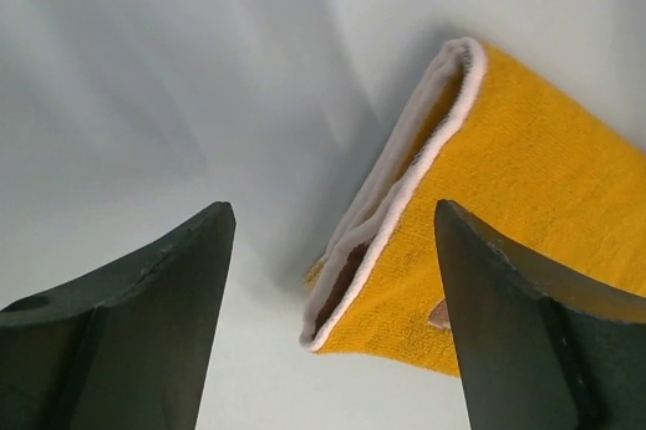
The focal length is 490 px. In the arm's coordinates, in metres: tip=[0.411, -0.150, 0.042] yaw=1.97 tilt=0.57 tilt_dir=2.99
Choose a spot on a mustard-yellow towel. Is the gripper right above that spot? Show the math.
Mustard-yellow towel: at (487, 137)
Going straight down, the gripper lands at: (303, 171)
Offset right in the picture ≈ 0.072 m
Offset up in the picture ≈ 0.008 m
Picture right, in the arm's axes = (cos(yaw), sin(yaw)) = (cos(1.97), sin(1.97)) = (-0.389, 0.921)
Picture up, in the arm's axes = (-sin(yaw), cos(yaw)) = (-0.921, -0.389)
Move = offset right * picture right + offset up * picture up = 0.072 * (-0.389, 0.921) + 0.008 * (-0.921, -0.389) = (-0.035, 0.063) m
Target = tip + move = (0.411, -0.150) + (-0.035, 0.063) = (0.376, -0.087) m
Length of the move = sqrt((-0.035)^2 + 0.063^2) = 0.072 m
Lined up (within 0.02 m)? 0.072 >= 0.02, so no
